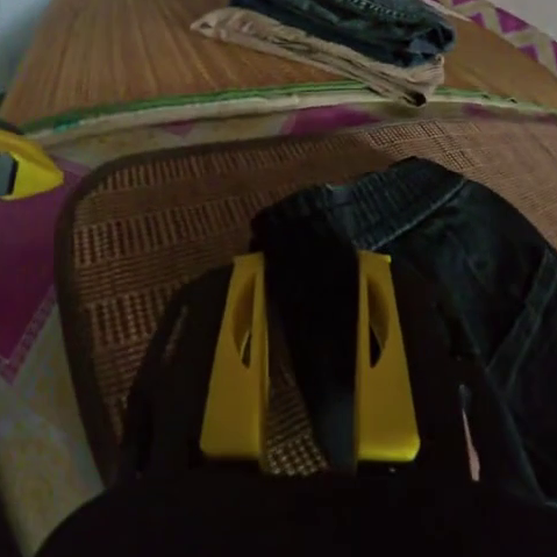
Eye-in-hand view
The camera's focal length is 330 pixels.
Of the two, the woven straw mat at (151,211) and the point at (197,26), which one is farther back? the point at (197,26)
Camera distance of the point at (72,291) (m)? about 0.270 m
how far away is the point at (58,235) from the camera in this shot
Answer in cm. about 29.6 cm
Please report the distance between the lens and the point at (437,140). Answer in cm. about 49.3 cm
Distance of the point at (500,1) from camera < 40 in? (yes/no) no
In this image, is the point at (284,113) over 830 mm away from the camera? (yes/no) no
